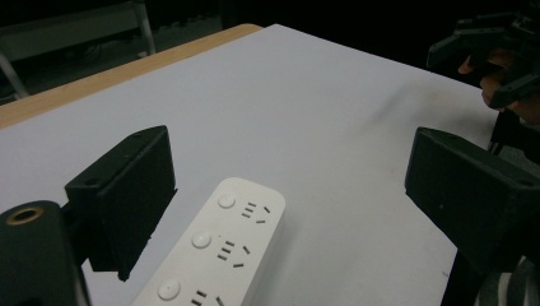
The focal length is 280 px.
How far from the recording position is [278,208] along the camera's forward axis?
25.0 cm

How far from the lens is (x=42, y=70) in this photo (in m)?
1.76

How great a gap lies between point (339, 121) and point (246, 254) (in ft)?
0.84

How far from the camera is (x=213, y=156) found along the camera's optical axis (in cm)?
34.2

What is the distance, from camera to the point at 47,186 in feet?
0.97

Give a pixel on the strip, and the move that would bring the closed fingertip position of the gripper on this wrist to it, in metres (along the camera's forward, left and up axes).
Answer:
(217,245), offset (0.110, 0.052, -0.072)

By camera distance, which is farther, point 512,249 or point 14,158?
point 14,158

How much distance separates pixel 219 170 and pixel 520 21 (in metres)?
0.37

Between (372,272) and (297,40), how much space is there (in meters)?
0.54

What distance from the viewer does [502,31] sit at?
31.0 centimetres

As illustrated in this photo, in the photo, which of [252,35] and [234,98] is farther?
[252,35]

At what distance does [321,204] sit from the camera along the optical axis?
293 millimetres

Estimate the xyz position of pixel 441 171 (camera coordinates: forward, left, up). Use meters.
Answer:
(0.082, -0.051, -0.005)

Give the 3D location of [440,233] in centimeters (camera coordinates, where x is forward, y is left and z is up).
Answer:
(27.0, -16.7, -7.9)

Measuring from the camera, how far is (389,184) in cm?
31.6

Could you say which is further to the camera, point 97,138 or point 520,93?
point 97,138

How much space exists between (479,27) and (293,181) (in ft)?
0.95

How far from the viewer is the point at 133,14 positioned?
5.800 ft
